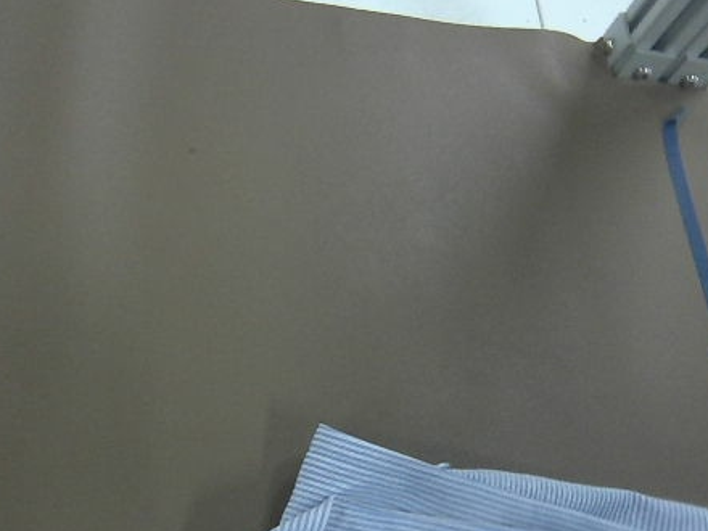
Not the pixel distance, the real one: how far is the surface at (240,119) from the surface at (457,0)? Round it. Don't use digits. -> thirty centimetres
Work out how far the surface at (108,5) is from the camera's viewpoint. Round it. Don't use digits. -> forty-four centimetres
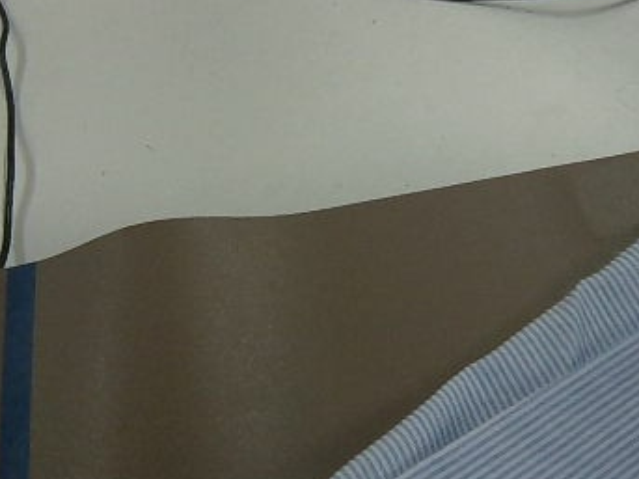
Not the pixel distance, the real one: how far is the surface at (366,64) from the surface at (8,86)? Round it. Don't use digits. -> twenty centimetres
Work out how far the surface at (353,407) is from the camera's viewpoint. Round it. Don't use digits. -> twenty-nine centimetres
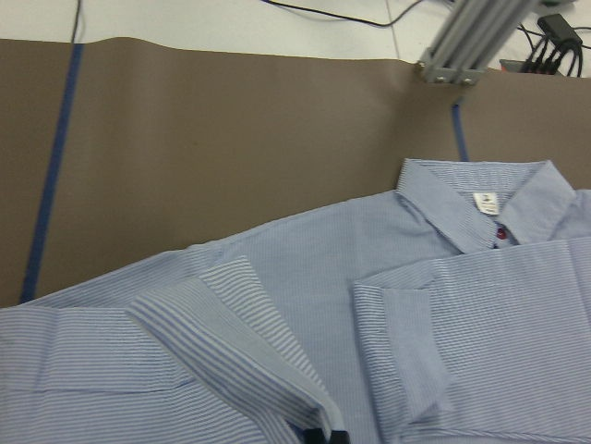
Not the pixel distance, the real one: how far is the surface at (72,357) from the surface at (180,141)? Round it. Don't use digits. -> twenty-two centimetres
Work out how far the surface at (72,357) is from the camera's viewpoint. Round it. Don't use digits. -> thirty-three centimetres
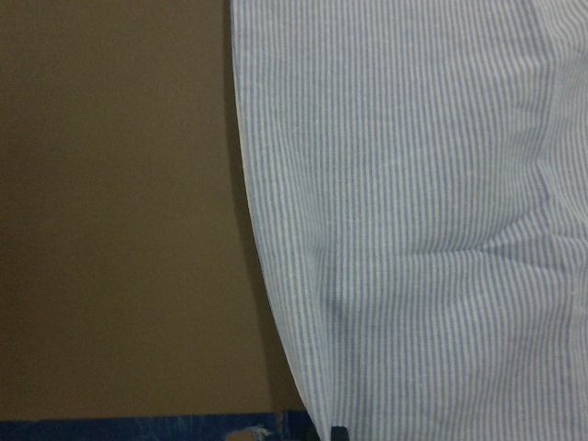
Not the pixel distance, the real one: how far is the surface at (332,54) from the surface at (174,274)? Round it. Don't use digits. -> eleven centimetres
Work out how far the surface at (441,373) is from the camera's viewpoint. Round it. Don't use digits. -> seventeen centimetres
